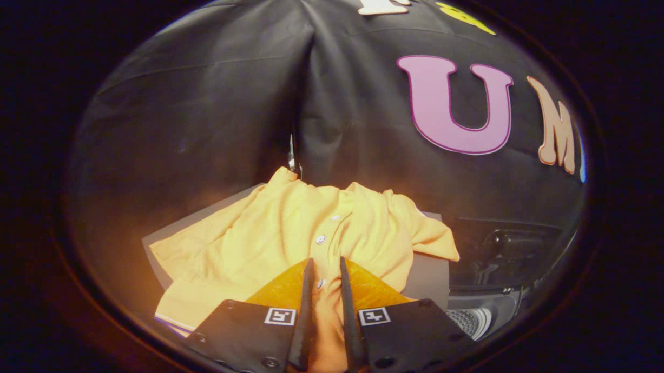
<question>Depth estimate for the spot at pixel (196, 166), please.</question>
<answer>29.3 centimeters</answer>
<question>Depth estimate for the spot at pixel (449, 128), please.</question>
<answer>34.1 centimeters</answer>
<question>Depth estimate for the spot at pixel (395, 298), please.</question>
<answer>7.3 centimeters</answer>
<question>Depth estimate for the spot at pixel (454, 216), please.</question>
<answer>41.5 centimeters</answer>
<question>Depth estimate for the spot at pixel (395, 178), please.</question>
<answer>48.0 centimeters</answer>
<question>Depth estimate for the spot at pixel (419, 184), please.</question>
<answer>44.7 centimeters</answer>
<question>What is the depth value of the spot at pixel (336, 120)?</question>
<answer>45.3 centimeters</answer>
